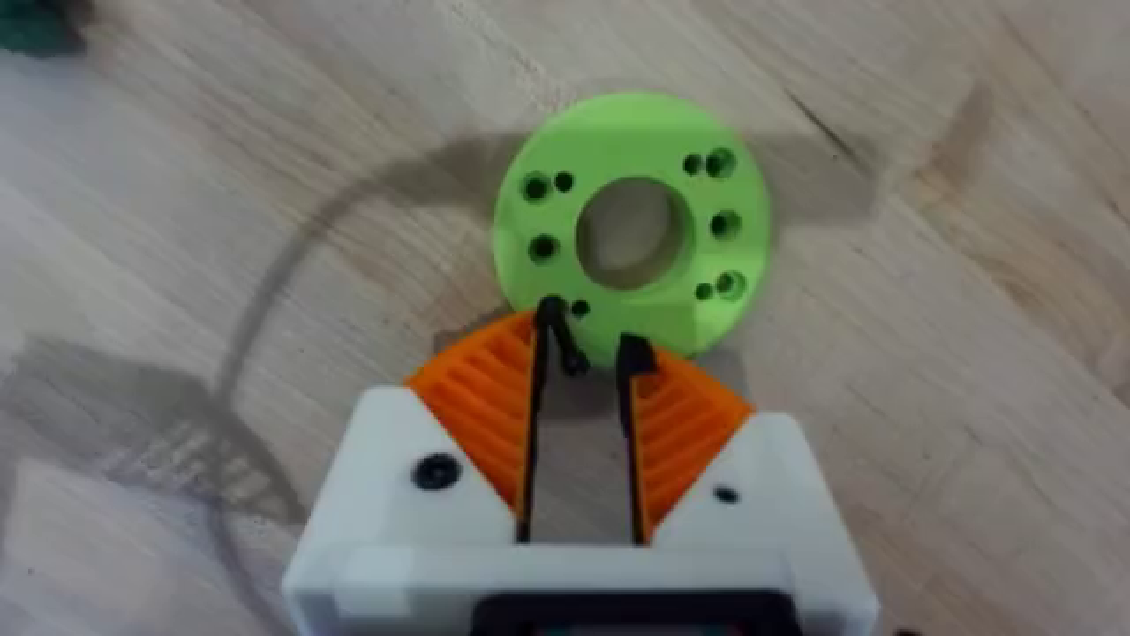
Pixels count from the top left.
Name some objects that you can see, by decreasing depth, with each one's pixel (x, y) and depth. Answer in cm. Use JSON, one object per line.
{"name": "lime green plastic ring", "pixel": [721, 191], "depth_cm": 19.9}
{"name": "black screw", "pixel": [549, 315], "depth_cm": 17.2}
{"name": "black screw", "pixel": [440, 470], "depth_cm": 11.0}

